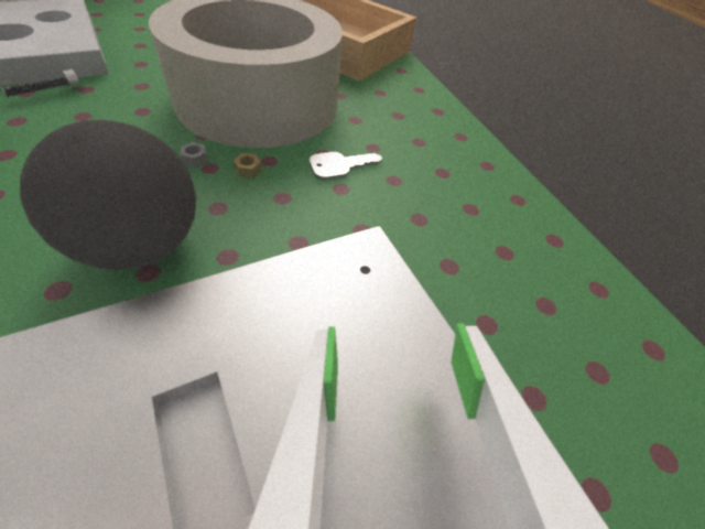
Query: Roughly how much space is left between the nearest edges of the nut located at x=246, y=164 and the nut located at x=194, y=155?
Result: Roughly 0.016 m.
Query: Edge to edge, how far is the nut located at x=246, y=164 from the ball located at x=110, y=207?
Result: Roughly 0.038 m.
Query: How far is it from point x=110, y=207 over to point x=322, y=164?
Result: Roughly 0.117 m.
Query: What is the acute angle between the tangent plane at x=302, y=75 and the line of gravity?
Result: Roughly 0°.
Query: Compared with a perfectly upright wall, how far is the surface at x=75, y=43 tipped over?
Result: Roughly 90°.
